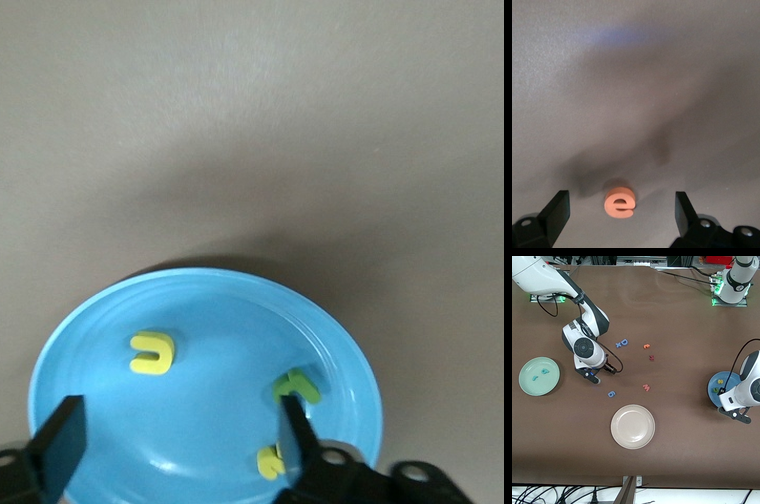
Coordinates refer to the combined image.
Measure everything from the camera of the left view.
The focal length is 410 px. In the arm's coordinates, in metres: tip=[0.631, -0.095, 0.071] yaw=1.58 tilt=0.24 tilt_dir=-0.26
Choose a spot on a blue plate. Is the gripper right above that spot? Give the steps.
Blue plate: pixel (101, 358)
Spot straight below the gripper: (196, 328)
Gap right in the picture ≈ -0.056 m
Gap up in the picture ≈ -0.018 m
Picture right, in the arm's axes = (cos(yaw), sin(yaw)) = (cos(1.58), sin(1.58)) = (-0.009, 1.000)
Picture up, in the arm's axes = (-sin(yaw), cos(yaw)) = (-1.000, -0.009)
Move = gap right × picture right + gap up × picture up = -0.056 × (-0.009, 1.000) + (-0.018) × (-1.000, -0.009) = (0.019, -0.056) m
New position = tip + move = (0.631, -0.095) + (0.019, -0.056) = (0.650, -0.151) m
Distance to move = √(0.019² + (-0.056)²) = 0.059 m
Lined up (within 0.02 m)? 0.059 ≥ 0.02, so no
